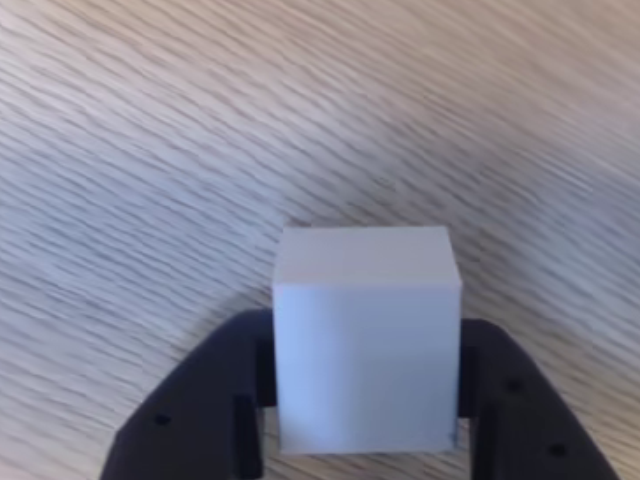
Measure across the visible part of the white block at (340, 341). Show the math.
Actual size: about 3.2 cm
Endpoints: (275, 341), (459, 341)
Size in pixels = 459 - 275 = 184 px
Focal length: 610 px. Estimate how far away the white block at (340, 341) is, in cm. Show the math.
Depth = focal length * actual size / size in pixels = 610 * 3.2 / 184 = 10.6 cm
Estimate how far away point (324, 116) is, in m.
0.12
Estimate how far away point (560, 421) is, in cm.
9.6
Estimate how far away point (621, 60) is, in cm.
13.2
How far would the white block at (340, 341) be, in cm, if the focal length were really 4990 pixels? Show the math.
Depth = focal length * actual size / size in pixels = 4990 * 3.2 / 184 = 86.8 cm
